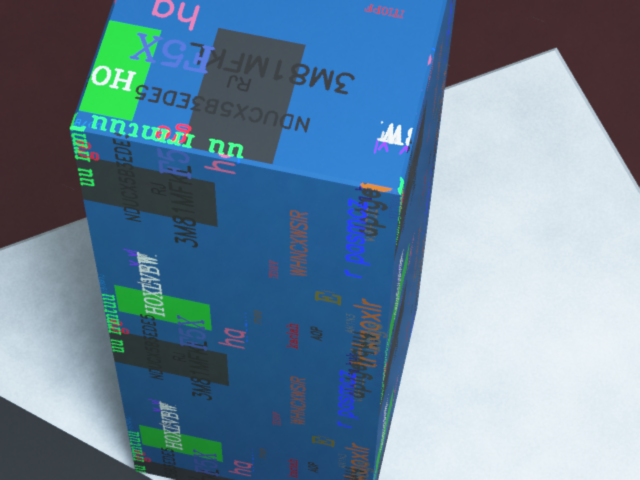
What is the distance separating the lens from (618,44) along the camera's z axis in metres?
1.620

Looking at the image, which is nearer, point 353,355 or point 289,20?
point 289,20

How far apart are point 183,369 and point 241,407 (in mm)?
23

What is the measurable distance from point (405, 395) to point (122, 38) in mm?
214

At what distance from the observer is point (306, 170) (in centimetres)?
41.2

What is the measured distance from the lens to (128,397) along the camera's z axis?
0.540 metres

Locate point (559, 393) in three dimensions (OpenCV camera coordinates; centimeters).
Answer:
(7.6, 4.9, 60.7)

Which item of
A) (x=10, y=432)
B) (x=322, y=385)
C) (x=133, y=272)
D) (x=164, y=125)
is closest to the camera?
(x=164, y=125)

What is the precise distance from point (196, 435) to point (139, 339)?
0.059 meters

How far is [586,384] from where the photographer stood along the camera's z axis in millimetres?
609

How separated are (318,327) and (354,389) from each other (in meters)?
0.033

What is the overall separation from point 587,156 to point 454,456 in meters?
0.120

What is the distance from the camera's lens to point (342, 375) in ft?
1.625

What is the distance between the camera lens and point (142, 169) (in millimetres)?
425

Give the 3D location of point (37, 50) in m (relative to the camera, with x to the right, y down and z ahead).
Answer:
(-0.237, -0.159, 1.610)

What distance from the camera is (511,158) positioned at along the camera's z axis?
64.9 centimetres

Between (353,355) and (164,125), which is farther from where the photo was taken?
(353,355)

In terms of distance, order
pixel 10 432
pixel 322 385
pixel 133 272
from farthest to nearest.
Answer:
pixel 10 432
pixel 322 385
pixel 133 272

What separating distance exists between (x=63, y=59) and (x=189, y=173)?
1.206 m

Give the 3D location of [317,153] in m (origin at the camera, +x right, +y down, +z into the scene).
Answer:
(-0.001, -0.019, 0.414)

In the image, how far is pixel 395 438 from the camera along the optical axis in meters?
0.599

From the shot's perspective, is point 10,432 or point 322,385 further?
point 10,432

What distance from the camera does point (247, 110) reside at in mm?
419
